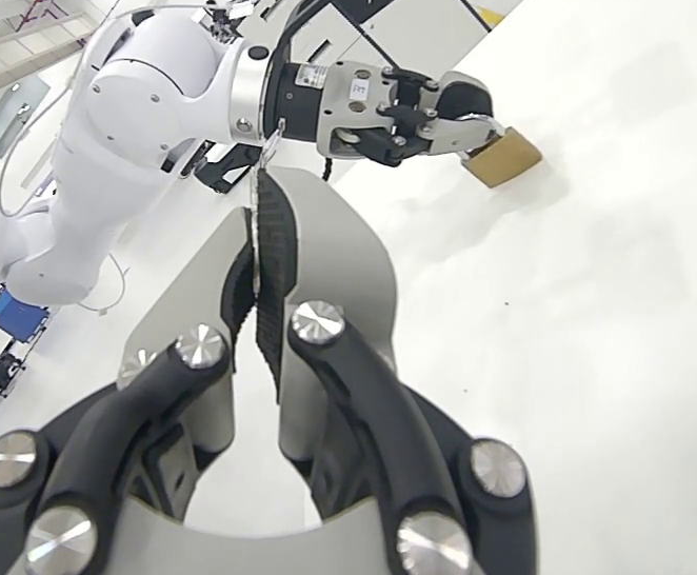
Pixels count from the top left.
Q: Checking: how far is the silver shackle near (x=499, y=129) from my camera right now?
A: 14.4 inches
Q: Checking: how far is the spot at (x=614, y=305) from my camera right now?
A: 11.0 inches
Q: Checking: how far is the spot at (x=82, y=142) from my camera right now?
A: 13.4 inches
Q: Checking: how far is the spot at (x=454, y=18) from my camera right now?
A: 80.3 inches
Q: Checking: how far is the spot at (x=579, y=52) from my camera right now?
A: 16.7 inches
